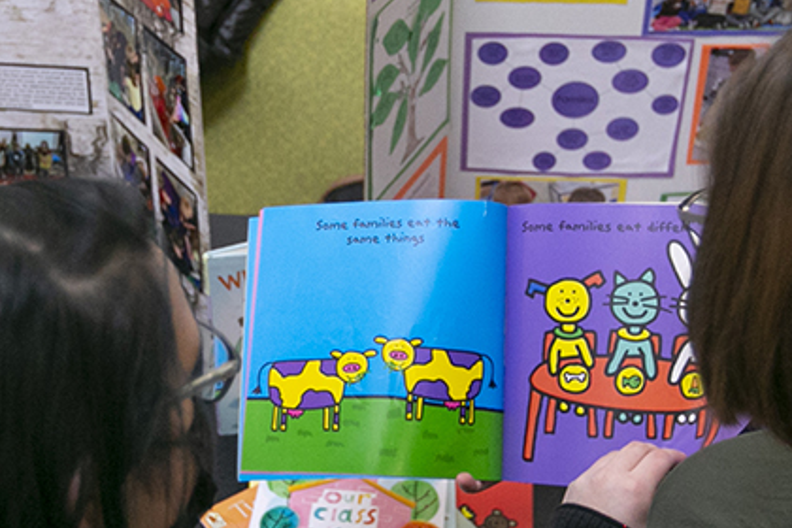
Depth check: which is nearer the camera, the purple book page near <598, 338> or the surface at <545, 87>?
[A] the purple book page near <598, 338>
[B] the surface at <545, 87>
[A]
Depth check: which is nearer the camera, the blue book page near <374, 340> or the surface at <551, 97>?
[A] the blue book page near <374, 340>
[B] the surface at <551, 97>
[A]
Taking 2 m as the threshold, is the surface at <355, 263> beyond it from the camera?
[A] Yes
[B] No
[B]
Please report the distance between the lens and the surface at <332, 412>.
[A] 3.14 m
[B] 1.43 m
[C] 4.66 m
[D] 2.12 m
[B]
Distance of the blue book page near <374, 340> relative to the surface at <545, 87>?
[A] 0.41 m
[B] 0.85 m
[A]
